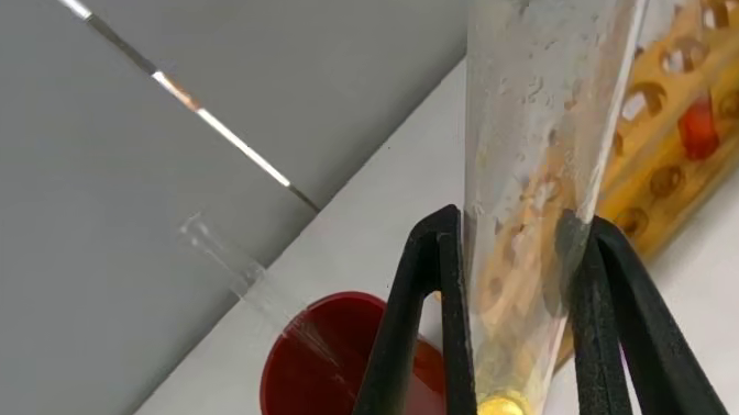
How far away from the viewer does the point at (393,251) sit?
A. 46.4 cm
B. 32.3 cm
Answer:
A
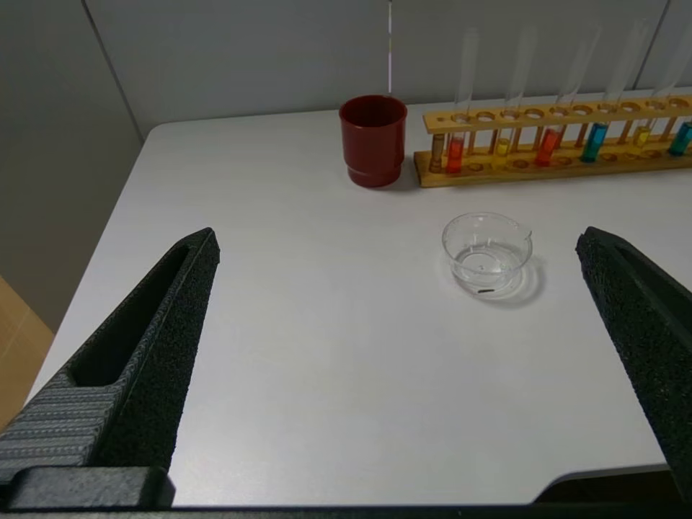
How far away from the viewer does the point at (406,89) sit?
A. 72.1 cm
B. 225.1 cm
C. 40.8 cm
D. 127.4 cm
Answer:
A
